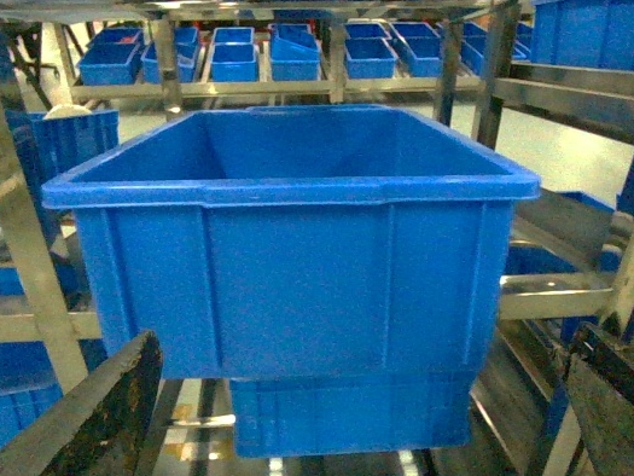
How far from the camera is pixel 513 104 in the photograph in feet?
3.482

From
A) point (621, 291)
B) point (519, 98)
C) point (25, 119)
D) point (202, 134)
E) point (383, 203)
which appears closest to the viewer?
point (383, 203)

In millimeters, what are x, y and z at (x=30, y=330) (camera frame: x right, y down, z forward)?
(-307, 99, 525)

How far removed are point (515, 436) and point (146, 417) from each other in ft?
3.132

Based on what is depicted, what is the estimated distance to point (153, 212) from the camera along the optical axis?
33.7 centimetres

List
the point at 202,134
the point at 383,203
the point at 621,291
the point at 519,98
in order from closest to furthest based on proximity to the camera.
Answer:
the point at 383,203 < the point at 621,291 < the point at 202,134 < the point at 519,98

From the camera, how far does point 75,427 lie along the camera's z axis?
71 mm

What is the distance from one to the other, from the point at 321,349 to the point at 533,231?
535mm

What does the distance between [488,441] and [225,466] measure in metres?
0.579

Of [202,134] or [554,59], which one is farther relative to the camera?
[554,59]

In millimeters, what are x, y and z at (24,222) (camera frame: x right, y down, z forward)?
(-277, -14, 466)

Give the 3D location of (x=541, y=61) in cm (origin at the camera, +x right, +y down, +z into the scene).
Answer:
(52.3, -41.3, 112.4)

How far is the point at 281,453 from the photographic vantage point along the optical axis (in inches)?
32.66

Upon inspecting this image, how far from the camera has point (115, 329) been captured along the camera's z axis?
14.94 inches

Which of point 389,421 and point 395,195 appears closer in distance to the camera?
point 395,195

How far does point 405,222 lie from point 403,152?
0.432 meters

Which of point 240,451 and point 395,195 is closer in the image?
point 395,195

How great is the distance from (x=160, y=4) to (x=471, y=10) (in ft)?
1.947

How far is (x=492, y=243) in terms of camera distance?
1.176ft

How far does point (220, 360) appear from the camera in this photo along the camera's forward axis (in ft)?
1.287

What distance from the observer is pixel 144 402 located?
0.090 metres

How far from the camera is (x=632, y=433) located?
0.270 feet

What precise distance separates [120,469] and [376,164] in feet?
2.437
